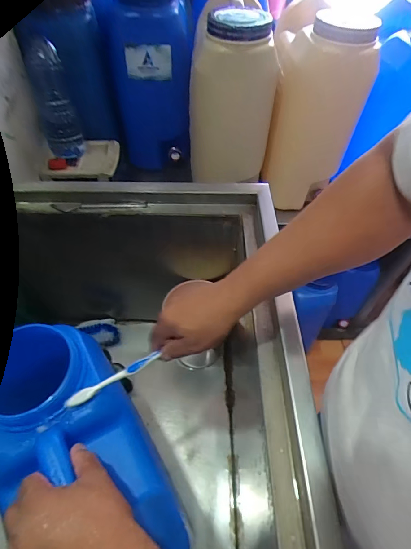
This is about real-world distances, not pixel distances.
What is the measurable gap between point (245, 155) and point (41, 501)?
77.7 cm

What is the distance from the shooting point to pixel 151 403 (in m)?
0.77

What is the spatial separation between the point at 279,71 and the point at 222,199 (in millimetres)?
313

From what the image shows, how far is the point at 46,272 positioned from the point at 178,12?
652 millimetres

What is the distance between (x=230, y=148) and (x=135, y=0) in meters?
0.34

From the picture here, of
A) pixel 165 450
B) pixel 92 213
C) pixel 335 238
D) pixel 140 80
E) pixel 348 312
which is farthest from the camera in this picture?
pixel 348 312

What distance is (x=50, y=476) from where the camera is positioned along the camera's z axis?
1.052 ft

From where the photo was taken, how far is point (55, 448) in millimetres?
342

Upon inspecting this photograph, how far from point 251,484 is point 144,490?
0.39 metres

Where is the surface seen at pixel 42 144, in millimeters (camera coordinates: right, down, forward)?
(-352, -281, 736)

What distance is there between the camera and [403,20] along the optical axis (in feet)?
2.27

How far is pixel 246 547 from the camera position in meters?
0.62

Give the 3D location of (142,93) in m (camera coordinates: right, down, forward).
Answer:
(-0.154, -0.439, 0.825)

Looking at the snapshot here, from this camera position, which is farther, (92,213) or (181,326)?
(92,213)

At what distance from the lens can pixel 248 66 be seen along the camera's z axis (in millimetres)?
631

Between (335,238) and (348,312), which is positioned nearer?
(335,238)

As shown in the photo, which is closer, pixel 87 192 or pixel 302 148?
pixel 87 192

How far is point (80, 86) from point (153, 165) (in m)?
0.26

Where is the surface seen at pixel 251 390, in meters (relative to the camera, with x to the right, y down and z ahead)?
(0.110, 0.273, 0.805)

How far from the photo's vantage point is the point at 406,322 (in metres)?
0.25

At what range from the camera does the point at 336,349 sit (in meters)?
1.35

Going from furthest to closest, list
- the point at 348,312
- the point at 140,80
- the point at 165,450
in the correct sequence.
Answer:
the point at 348,312 → the point at 140,80 → the point at 165,450

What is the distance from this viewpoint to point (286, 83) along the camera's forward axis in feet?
2.35
